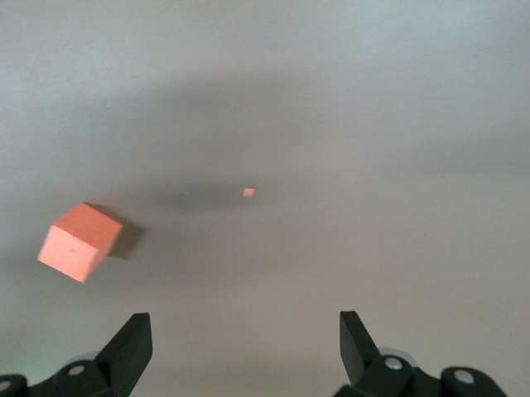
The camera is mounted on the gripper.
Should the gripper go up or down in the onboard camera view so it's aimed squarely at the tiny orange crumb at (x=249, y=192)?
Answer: up
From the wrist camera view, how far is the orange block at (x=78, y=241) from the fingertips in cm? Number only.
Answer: 31.5
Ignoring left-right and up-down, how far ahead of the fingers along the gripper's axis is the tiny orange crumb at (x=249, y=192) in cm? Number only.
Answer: 24.4
